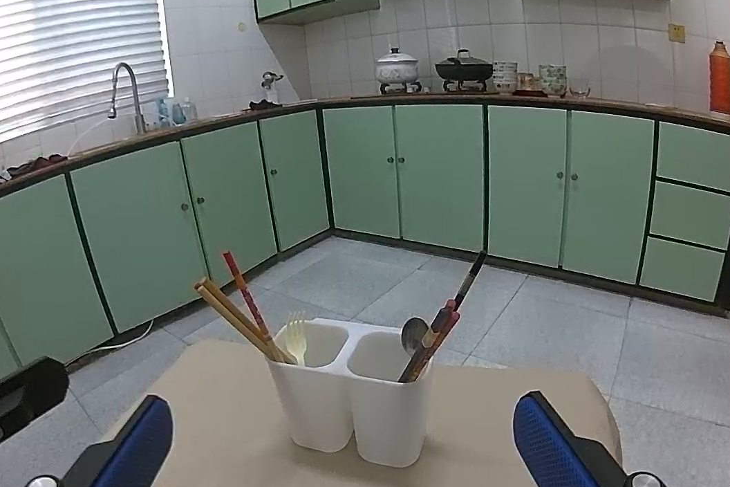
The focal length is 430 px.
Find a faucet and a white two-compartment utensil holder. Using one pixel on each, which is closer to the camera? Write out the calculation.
Faucet: pixel (140, 123), depth ≈ 178.5 cm
White two-compartment utensil holder: pixel (343, 391), depth ≈ 36.0 cm
Compare the depths: 36.0 < 178.5
Closer: white two-compartment utensil holder
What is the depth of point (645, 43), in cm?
141.2
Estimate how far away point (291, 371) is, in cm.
36.2
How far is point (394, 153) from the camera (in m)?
1.995
